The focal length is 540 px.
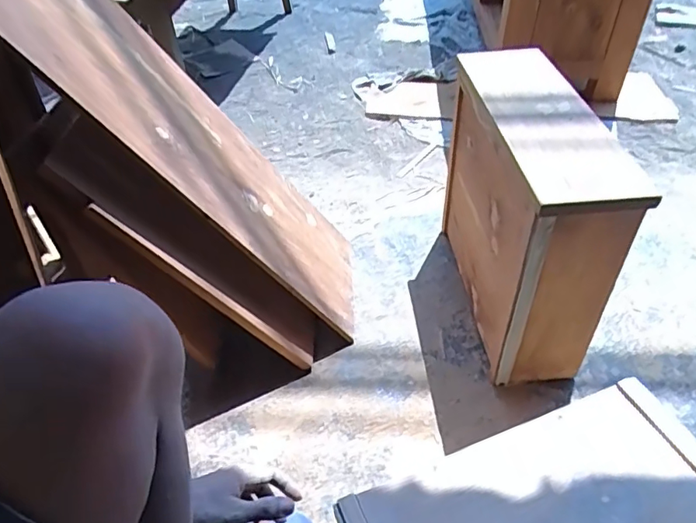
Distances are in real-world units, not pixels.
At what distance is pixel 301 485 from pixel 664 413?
0.466m

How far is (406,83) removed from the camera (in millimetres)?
1662

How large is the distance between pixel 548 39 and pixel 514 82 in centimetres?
73.1

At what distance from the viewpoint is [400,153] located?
58.58 inches

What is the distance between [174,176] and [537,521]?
585 mm

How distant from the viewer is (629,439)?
2.030 feet

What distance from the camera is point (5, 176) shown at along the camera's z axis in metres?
0.633

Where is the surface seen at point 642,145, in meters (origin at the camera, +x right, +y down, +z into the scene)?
(0.791, -0.311, 1.465)

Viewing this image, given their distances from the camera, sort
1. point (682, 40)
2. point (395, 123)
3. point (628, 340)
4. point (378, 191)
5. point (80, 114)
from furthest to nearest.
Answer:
point (682, 40), point (395, 123), point (378, 191), point (628, 340), point (80, 114)

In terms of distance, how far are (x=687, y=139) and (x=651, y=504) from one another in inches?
48.85

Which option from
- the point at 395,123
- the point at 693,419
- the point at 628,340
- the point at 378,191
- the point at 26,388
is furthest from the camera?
the point at 395,123

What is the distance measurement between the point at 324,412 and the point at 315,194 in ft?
2.075

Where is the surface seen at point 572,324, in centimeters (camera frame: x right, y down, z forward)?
(30.9, 8.7, 75.0)

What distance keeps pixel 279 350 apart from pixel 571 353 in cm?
43.9

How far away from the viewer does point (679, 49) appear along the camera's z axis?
71.98 inches

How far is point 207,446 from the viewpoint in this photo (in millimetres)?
786

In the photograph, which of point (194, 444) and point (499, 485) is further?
point (194, 444)

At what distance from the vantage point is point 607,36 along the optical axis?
57.76 inches

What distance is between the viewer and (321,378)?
869 mm

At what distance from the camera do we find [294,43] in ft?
6.064

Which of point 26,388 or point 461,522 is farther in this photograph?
point 461,522

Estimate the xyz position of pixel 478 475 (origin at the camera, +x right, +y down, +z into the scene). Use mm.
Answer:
(143, 235, 596)

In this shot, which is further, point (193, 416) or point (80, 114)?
point (193, 416)
